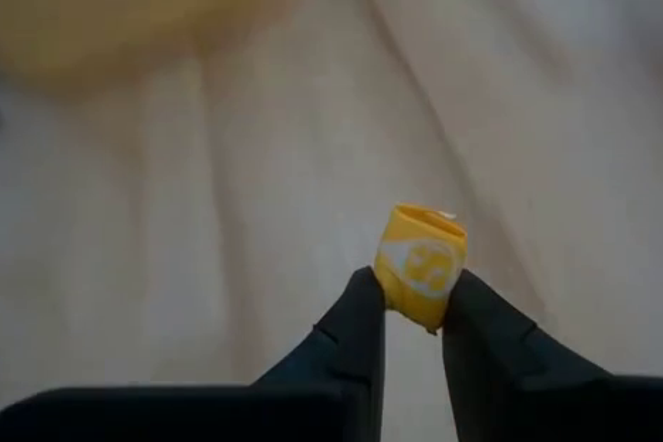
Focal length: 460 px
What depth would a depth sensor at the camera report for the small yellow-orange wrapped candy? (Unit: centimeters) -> 9.7 centimetres.
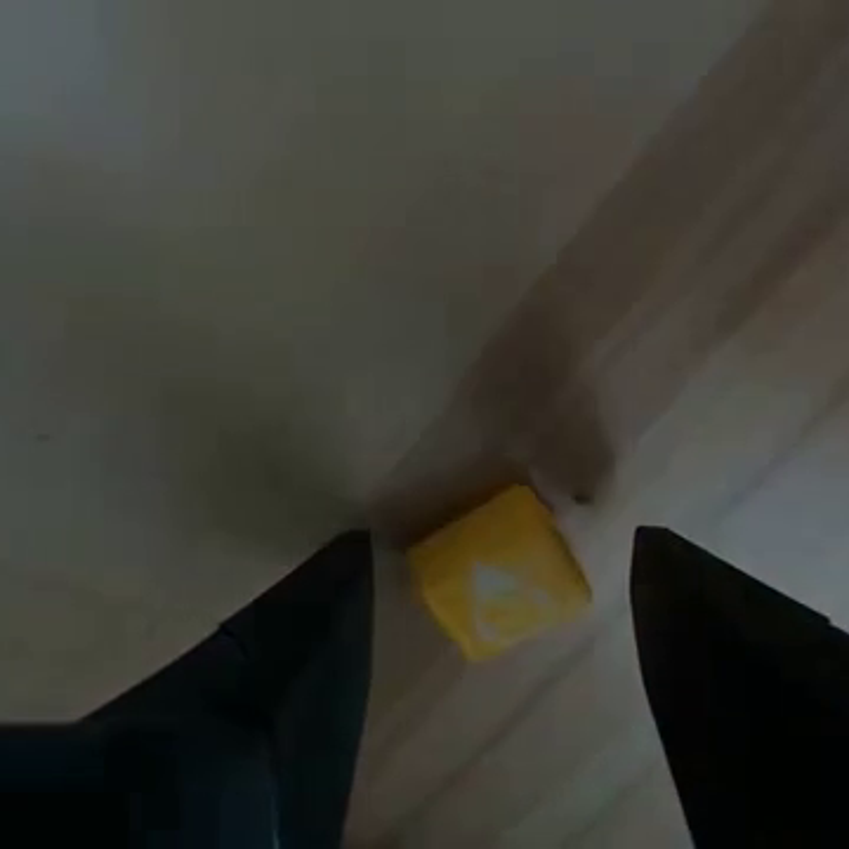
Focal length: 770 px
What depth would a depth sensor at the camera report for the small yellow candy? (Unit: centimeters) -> 10.5 centimetres.
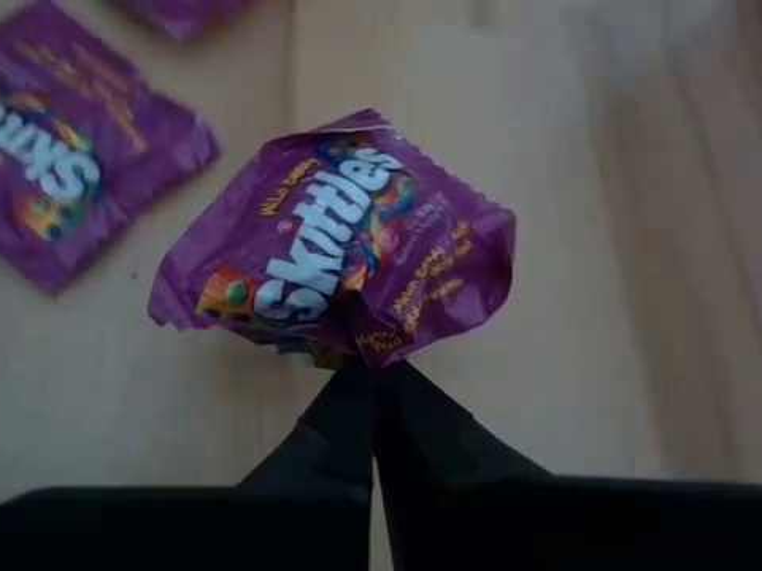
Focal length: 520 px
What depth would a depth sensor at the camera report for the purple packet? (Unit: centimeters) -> 9.5 centimetres.
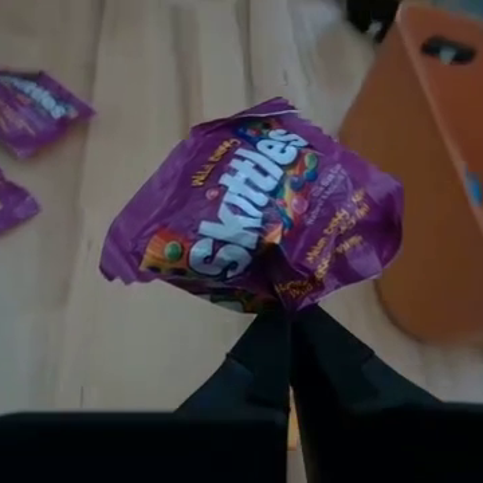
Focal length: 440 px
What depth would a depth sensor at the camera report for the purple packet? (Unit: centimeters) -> 9.4 centimetres.
